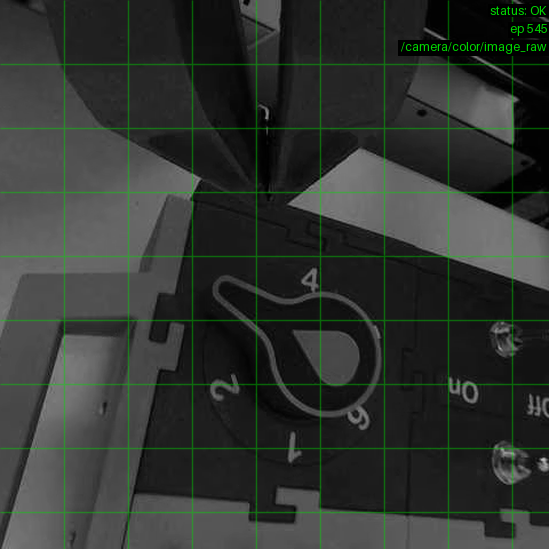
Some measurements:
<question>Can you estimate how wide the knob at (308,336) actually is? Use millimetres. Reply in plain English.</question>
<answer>It measures about 50 mm.</answer>
